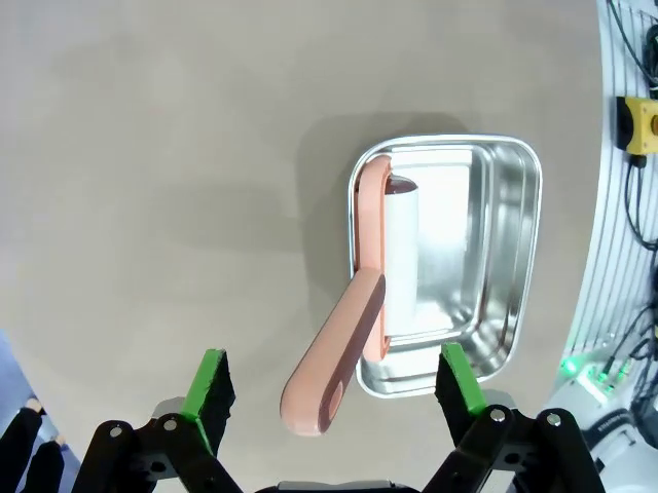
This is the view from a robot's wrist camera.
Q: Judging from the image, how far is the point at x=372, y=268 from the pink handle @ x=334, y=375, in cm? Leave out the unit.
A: 8.6
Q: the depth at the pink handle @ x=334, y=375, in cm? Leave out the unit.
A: 13.7
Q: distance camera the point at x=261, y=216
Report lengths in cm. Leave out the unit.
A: 26.1
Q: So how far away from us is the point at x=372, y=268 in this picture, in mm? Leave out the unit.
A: 211
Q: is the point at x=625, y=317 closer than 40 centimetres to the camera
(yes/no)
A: no
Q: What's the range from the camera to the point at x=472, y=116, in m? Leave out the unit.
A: 0.247
